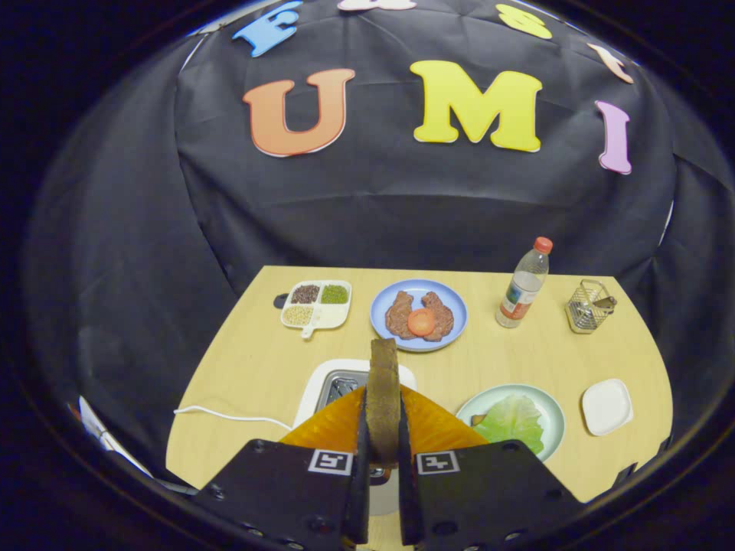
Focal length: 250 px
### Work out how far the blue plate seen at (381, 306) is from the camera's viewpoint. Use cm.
~51.8 centimeters

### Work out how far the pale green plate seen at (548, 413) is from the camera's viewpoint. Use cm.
~25.7 centimeters

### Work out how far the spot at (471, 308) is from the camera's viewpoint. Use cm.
~51.5 centimeters

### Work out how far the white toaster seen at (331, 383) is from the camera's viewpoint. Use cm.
~23.9 centimeters

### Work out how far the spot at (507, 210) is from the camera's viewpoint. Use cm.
~59.8 centimeters

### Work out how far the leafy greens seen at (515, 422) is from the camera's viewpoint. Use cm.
~26.0 centimeters

